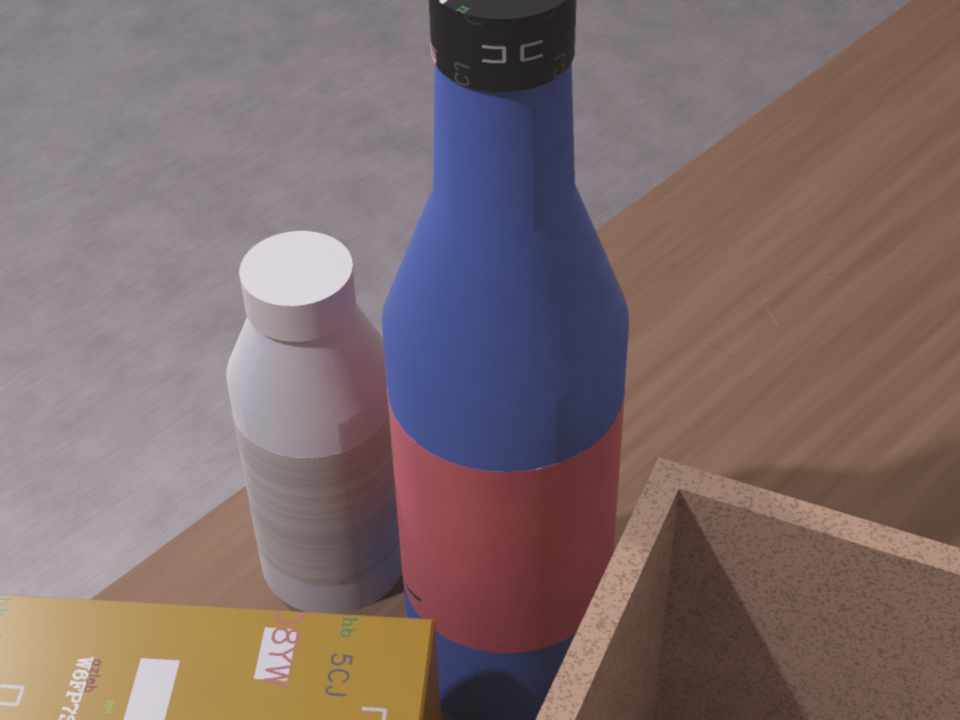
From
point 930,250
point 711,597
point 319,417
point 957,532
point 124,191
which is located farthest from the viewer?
point 124,191

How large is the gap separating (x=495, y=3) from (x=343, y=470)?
173 mm

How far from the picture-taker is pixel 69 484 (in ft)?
4.820

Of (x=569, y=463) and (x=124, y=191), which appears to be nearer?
(x=569, y=463)

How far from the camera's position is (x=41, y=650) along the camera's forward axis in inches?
15.76

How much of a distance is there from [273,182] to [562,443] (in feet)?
4.772

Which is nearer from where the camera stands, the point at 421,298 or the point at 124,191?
the point at 421,298

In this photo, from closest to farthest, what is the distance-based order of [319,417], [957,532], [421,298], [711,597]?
[421,298] → [711,597] → [319,417] → [957,532]

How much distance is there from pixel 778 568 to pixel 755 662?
1.55 inches

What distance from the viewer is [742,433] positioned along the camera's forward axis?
53.7 centimetres

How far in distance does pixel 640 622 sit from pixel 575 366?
6.2 cm

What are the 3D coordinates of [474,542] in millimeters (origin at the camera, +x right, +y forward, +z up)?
(-1, 395, -46)

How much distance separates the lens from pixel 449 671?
44.3 cm

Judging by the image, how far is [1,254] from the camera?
5.596ft

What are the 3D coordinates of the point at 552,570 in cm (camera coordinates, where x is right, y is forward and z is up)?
(1.9, 40.5, -5.4)

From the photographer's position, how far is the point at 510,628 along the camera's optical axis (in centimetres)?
41.9

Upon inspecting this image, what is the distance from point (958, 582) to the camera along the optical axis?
1.137 feet

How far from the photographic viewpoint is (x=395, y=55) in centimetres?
196.4

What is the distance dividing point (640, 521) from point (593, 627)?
0.103ft

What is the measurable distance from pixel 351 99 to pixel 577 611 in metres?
1.534

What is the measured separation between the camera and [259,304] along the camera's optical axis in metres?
0.409

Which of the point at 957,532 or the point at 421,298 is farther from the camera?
the point at 957,532

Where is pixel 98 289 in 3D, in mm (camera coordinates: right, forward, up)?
(-405, 1662, 75)
